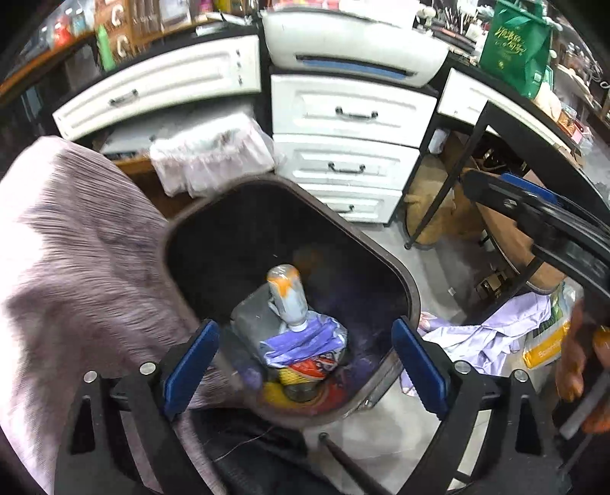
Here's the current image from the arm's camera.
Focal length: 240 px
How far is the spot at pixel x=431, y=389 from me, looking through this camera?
6.5 cm
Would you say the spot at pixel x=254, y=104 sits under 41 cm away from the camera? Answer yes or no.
no
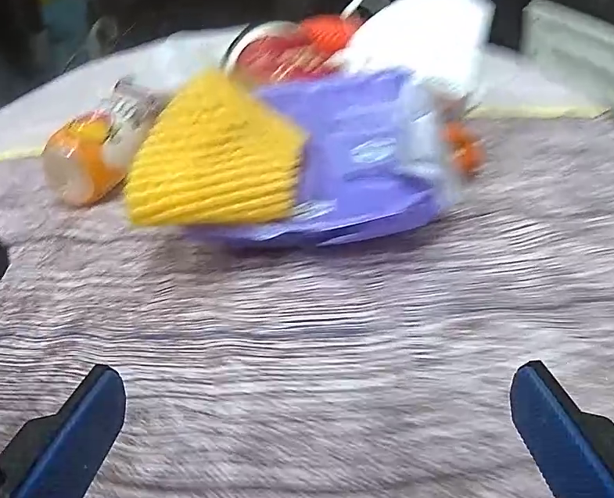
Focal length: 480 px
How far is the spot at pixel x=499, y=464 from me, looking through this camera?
16.7 cm
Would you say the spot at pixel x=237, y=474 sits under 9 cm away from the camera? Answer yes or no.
no
